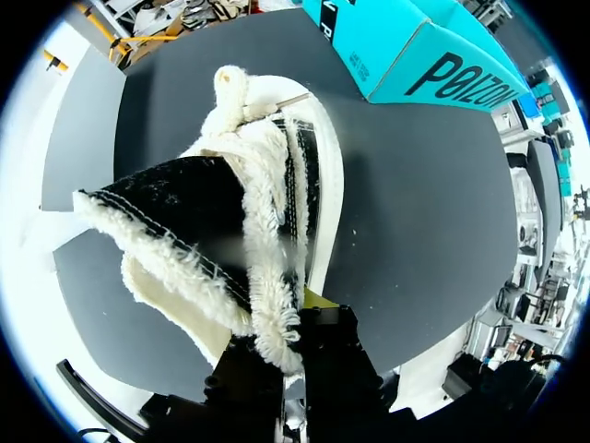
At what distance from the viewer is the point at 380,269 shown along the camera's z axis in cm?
21.7

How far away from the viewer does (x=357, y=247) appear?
0.707 feet

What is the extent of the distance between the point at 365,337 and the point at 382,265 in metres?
0.103

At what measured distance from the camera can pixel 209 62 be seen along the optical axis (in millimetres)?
206

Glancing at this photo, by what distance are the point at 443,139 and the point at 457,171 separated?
2.16 inches

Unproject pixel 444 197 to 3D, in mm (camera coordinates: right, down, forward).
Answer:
(218, -33, 224)

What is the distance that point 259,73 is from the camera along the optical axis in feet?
0.690

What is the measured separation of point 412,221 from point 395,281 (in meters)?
0.080

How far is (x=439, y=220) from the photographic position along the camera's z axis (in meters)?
0.223

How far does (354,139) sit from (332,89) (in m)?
0.079

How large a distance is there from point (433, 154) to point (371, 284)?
8.16 inches

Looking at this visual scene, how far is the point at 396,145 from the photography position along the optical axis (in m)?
0.219

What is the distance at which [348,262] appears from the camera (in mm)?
215

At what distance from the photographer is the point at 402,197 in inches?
8.63

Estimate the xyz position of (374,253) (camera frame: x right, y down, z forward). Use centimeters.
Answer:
(9.3, 4.0, 21.7)

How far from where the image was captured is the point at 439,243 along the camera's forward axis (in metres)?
0.223

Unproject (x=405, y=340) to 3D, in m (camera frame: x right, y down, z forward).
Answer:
(0.165, 0.183, 0.220)

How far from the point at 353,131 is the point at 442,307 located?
0.299m
